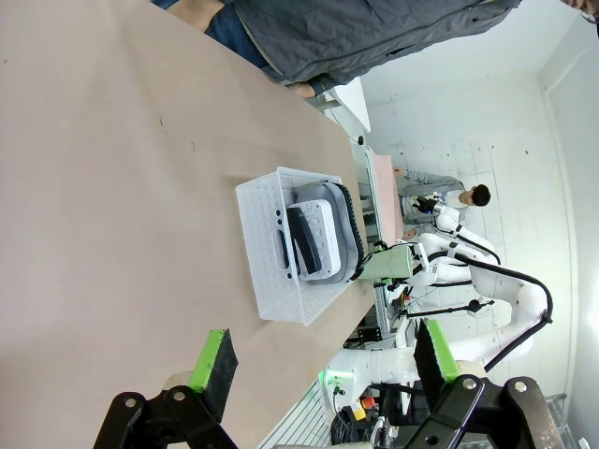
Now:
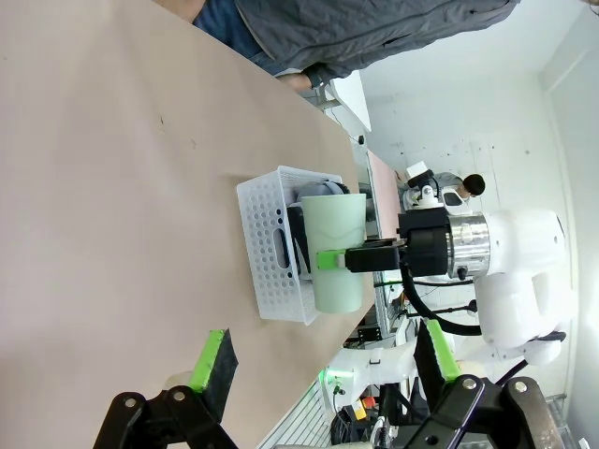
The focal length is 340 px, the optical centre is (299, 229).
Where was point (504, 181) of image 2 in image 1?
[503, 180]
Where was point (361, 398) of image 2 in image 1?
[361, 399]
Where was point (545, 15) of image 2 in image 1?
[544, 15]
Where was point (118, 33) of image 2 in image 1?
[118, 35]
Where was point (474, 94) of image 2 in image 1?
[473, 94]
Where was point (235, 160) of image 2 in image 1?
[234, 161]
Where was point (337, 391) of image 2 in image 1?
[337, 391]
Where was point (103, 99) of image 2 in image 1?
[103, 102]
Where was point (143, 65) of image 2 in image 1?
[143, 68]
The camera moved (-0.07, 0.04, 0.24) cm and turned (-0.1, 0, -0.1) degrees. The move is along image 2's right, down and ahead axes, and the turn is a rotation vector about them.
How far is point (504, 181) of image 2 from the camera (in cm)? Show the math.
In image 1: (503, 180)
Lens distortion: too large to triangulate
Depth by eye ≈ 305.9 cm
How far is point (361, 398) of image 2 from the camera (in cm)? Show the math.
In image 1: (361, 399)
Lens distortion: too large to triangulate
Depth by eye ≈ 108.5 cm
